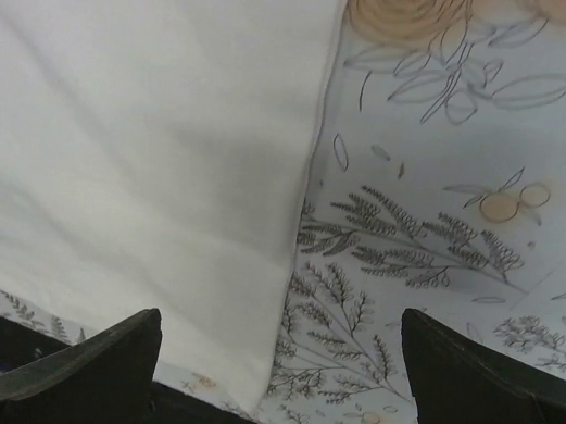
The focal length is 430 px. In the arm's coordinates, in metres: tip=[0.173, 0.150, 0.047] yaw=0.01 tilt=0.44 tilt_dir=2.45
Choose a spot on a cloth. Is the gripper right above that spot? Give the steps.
Cloth: at (125, 141)
Where the gripper would land: (310, 265)
Gap right in the picture ≈ -0.080 m
Gap up in the picture ≈ 0.044 m
Picture right, in the arm's axes = (cos(yaw), sin(yaw)) = (cos(0.01), sin(0.01)) = (1.000, 0.010)
Picture up, in the arm's axes = (-sin(yaw), cos(yaw)) = (-0.010, 1.000)
Move = gap right × picture right + gap up × picture up = -0.080 × (1.000, 0.010) + 0.044 × (-0.010, 1.000) = (-0.080, 0.043) m
New position = tip + move = (0.173, 0.150) + (-0.080, 0.043) = (0.093, 0.193) m
Distance to move = √((-0.080)² + 0.043²) = 0.091 m
Lined up (within 0.02 m)? 0.091 ≥ 0.02, so no
